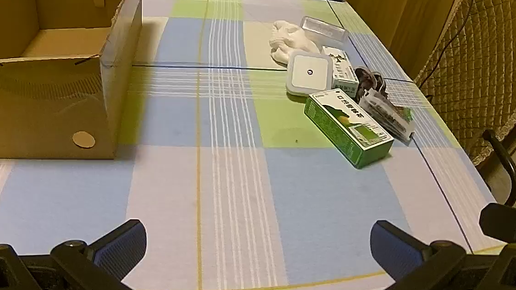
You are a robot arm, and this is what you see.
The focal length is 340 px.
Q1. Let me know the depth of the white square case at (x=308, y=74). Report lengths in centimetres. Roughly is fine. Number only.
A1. 47

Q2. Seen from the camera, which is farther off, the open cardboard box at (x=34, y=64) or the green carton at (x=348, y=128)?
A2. green carton

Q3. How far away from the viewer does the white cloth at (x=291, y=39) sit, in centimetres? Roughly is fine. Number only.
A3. 53

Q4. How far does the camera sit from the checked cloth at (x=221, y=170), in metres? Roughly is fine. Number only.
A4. 0.37

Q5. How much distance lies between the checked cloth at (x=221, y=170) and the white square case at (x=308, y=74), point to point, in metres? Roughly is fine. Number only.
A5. 0.20

